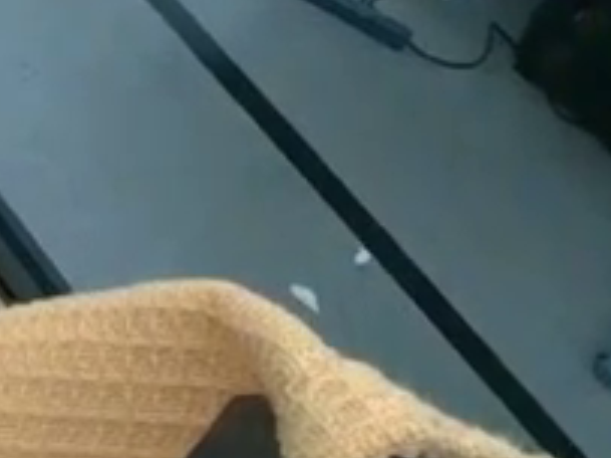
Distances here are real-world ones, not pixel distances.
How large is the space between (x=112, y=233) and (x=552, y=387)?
0.883 m

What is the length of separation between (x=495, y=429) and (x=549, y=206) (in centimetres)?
64.8

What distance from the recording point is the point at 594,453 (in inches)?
72.68

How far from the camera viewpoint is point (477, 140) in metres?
2.234

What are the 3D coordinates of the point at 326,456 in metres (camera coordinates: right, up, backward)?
(0.002, -0.020, -0.088)

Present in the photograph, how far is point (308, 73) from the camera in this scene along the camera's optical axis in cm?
208.7

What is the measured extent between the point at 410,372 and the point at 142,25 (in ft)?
2.772

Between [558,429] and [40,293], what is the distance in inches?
62.24

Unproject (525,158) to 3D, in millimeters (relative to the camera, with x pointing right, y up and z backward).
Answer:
(485, 156, -2284)

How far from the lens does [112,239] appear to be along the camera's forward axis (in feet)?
5.203

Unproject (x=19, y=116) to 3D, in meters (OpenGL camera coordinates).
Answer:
(-0.492, 0.193, -1.643)

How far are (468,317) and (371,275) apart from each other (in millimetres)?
212

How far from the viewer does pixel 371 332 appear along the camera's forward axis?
1748 mm

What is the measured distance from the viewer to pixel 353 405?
0.092 metres

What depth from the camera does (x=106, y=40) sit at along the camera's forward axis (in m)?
1.850

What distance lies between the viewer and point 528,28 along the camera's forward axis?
252.0 cm

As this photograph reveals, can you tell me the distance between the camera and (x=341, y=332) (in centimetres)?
171.3
